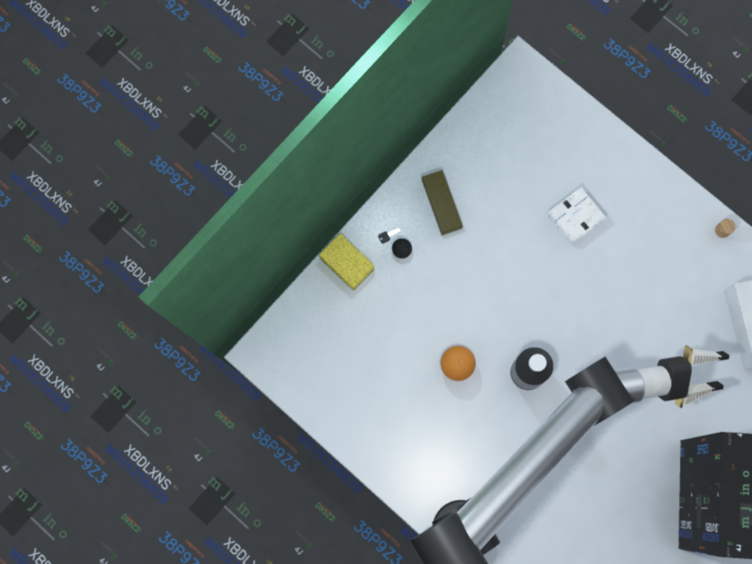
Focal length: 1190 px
whats closer to the camera the box at <716, 495> or the cylinder at <725, 228>
the box
The block at <441, 203> and pixel <149, 220>: which is further from the camera?
pixel <149, 220>
Am I right that the ball at <402, 248> is closer to the camera than pixel <82, 457>, or not? Answer yes or no.
yes
Measured from the camera, is pixel <167, 221> farther than pixel <683, 502>? Answer yes or no.
yes
